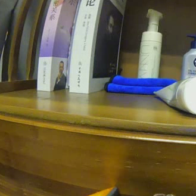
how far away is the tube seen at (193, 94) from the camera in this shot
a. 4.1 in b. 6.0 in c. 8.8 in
b
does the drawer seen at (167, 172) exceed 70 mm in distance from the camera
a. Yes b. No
a
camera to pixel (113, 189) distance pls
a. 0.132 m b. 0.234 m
a
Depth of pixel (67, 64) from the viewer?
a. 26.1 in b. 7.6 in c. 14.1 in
c
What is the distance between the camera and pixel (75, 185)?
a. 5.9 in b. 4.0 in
a
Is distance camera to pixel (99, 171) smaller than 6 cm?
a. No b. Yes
a
